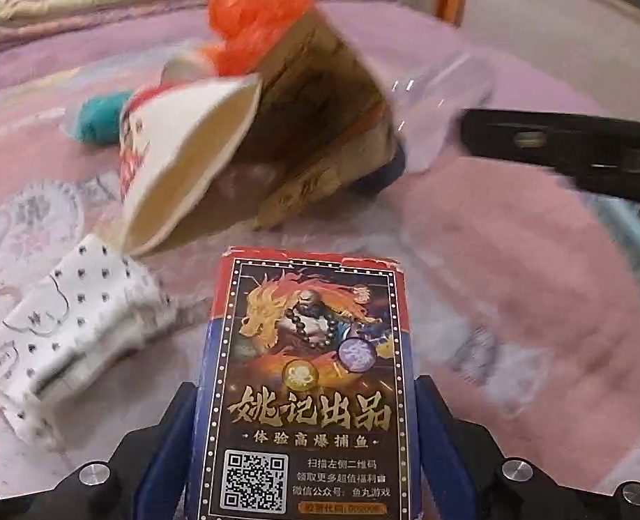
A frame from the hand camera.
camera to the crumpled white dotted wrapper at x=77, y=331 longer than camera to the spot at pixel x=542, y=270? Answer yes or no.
no
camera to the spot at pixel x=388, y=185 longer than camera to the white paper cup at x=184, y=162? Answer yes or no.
yes
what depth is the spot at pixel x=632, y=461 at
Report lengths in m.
0.140 m
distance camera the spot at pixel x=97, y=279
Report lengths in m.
0.166 m
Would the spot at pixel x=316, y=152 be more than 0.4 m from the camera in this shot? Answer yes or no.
no
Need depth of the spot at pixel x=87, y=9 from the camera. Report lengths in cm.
110.5 cm
